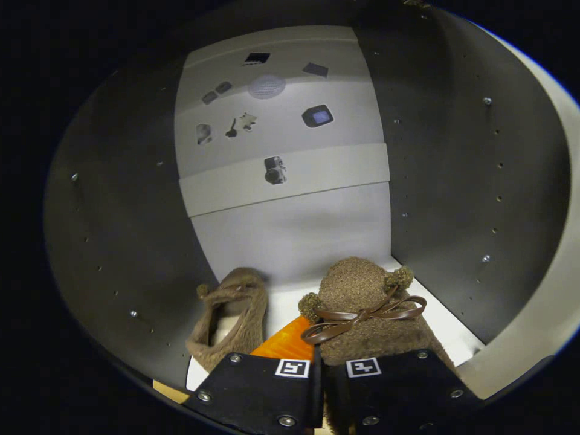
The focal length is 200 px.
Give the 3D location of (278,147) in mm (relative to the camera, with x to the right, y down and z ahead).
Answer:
(-21, -118, 275)

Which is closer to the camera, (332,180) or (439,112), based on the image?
(439,112)

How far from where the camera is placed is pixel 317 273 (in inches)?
13.11

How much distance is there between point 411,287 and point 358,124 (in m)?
0.297

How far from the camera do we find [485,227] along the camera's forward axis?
10.6 centimetres

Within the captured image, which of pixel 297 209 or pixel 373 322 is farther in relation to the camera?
pixel 297 209

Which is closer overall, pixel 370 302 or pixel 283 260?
pixel 370 302

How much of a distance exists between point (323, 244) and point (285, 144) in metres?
0.189

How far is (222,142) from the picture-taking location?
0.273 meters

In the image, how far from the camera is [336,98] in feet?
0.824

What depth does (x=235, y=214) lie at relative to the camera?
0.993 feet

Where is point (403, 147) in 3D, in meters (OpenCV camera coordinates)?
(0.147, -0.111, 0.220)

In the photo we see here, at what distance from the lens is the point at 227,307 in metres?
0.210

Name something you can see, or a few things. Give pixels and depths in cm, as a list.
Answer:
- brown ribbon bow (363, 317): 9.6 cm
- orange wedge (288, 344): 8.7 cm
- open shoe cabinet (453, 180): 14.0 cm
- pale back wall (291, 229): 30.9 cm
- pale shelf floor (448, 328): 13.3 cm

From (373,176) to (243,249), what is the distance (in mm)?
249

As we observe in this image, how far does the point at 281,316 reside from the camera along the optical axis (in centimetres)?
24.5

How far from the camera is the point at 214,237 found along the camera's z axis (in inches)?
12.37

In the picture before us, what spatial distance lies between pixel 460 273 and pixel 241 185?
316 mm
